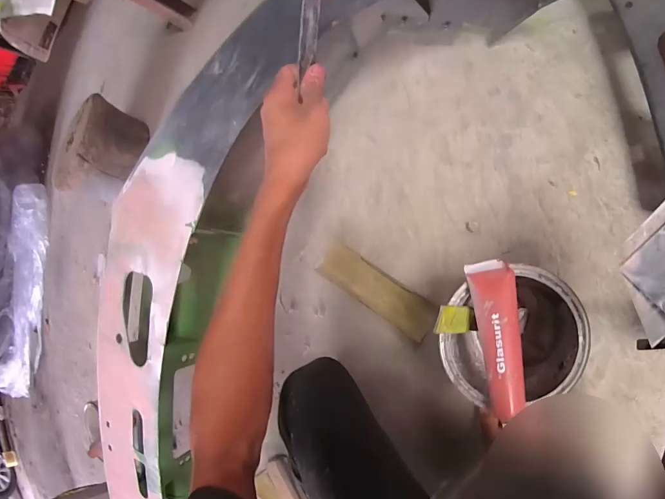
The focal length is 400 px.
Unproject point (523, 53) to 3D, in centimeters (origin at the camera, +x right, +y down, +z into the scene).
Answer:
(32.0, -36.5, 59.4)

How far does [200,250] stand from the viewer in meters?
0.80

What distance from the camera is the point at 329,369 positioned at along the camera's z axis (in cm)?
60.5

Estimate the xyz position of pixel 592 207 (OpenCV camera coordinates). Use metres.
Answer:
(0.394, -0.074, 0.517)

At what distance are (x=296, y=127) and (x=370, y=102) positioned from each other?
43.4 cm

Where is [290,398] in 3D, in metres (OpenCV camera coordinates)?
(-0.070, 0.222, 0.577)

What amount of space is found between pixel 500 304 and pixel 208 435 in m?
0.31

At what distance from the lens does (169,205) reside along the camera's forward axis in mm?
544

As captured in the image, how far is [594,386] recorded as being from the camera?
0.47 metres

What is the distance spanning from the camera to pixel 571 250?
1.706ft

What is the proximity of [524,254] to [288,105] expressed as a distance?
41.4 cm

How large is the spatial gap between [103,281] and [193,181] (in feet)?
0.86

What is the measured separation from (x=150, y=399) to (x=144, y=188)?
319 millimetres

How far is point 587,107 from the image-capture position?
532 millimetres

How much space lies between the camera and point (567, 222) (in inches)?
20.79

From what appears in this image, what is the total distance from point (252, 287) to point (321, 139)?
147mm

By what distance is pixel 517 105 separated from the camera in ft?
1.94

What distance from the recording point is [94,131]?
0.97 m
